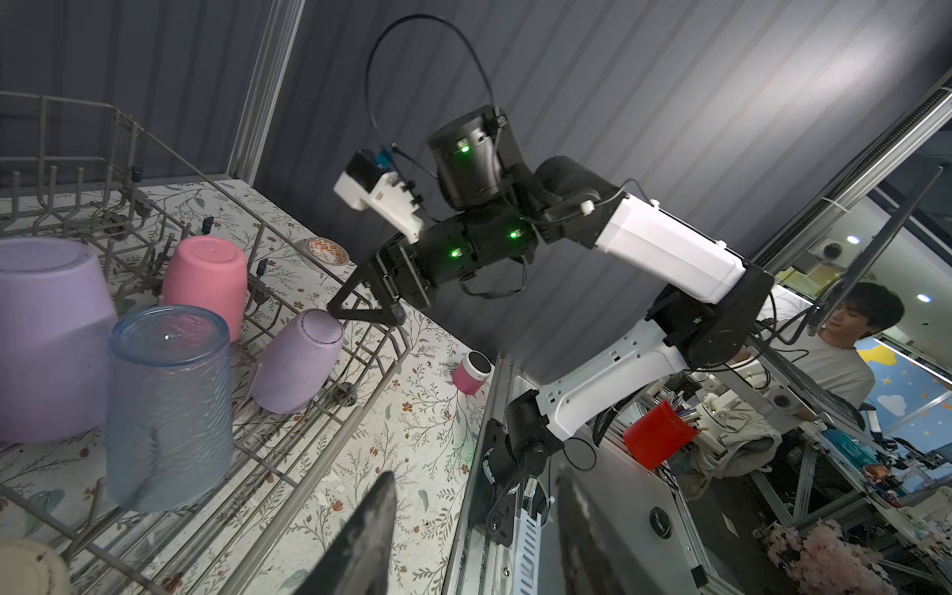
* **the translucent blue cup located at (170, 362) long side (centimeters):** 16
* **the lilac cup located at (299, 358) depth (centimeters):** 35
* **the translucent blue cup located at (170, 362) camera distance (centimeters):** 22
